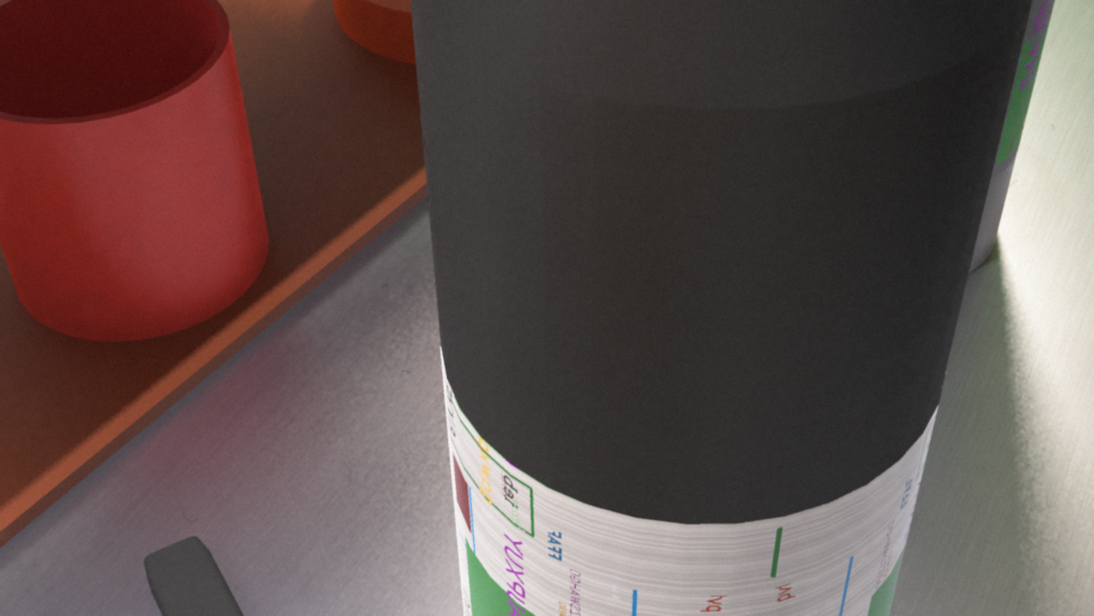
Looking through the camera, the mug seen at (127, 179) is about 43.8 cm away.
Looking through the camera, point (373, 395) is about 46.6 cm away.
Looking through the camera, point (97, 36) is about 49.6 cm away.
